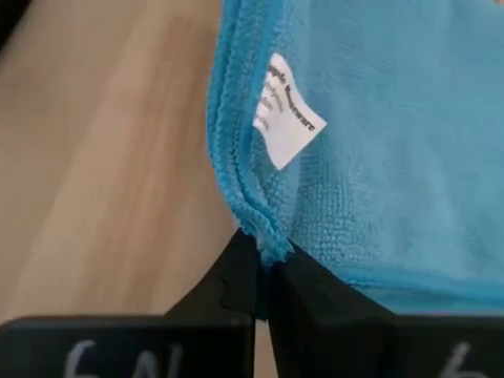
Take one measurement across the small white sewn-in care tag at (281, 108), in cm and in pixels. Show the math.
Actual size ≈ 1.7 cm
Edge pixels: (254, 126), (301, 96)
Size in the image = √((301 − 254)² + (126 − 96)²) = 56 px
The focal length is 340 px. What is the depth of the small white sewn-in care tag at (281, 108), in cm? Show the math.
Distance = focal length × actual size / size in the image = 340 × 1.7 / 56 = 10.3 cm
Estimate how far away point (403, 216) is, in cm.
12.6
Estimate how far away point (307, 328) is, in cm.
5.8
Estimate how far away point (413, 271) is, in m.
0.120
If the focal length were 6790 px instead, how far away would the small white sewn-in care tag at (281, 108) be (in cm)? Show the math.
Distance = focal length × actual size / size in the image = 6790 × 1.7 / 56 = 206.1 cm
